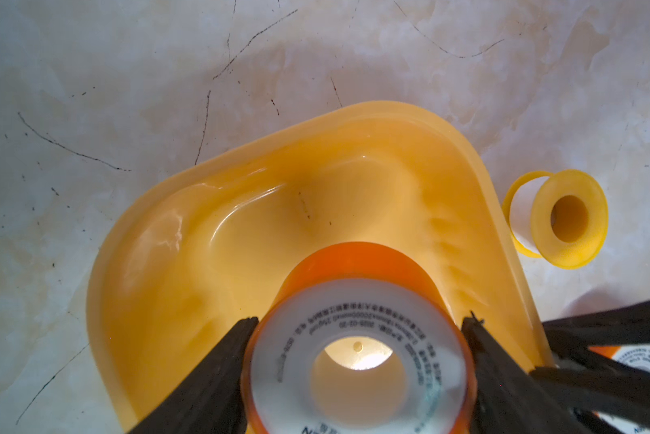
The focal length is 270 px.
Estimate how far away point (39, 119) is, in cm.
14.5
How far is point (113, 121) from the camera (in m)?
0.151
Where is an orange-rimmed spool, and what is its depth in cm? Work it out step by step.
Position in the image: (357, 292)
Endpoints: (251, 338), (463, 338)
Size in the image = 463 − 251 = 212 px
Actual size ≈ 5.7 cm
Depth = focal length × actual size / size in the image = 270 × 5.7 / 212 = 7.3 cm
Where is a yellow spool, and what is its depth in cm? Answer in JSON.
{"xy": [570, 211], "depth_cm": 17.3}
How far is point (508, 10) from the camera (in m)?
0.179
